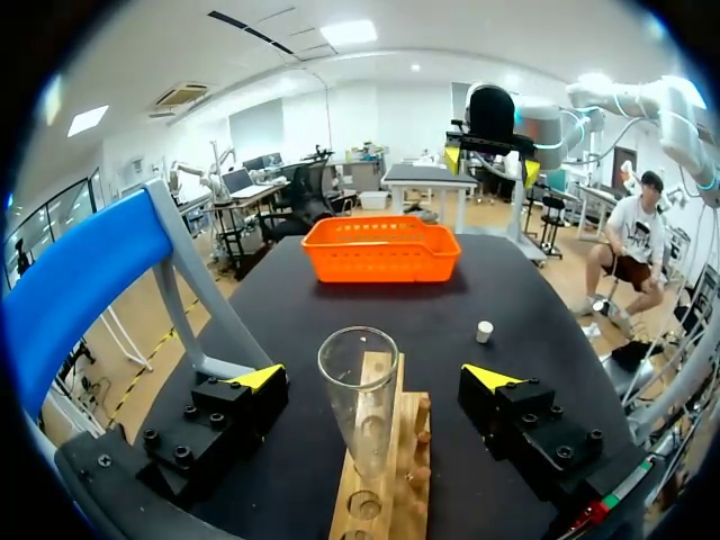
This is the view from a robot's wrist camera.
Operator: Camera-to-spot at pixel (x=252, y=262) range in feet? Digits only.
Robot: 7.3
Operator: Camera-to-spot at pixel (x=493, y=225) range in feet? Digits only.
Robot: 9.3
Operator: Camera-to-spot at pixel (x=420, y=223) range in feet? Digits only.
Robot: 1.7
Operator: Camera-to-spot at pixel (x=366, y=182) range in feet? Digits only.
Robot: 11.8
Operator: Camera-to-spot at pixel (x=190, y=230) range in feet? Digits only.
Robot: 12.2
